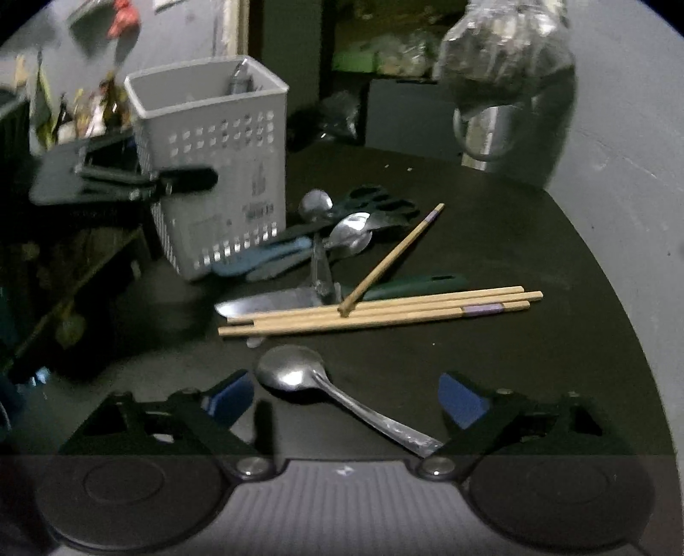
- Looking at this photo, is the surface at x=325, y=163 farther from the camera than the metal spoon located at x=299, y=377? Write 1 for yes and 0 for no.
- 1
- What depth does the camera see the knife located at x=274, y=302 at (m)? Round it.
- 0.23 m
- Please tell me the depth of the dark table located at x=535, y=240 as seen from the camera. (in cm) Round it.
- 34 cm
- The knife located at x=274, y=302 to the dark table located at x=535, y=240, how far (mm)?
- 317 mm
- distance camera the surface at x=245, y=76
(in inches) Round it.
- 9 in
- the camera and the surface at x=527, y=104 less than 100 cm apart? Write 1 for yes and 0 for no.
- 1
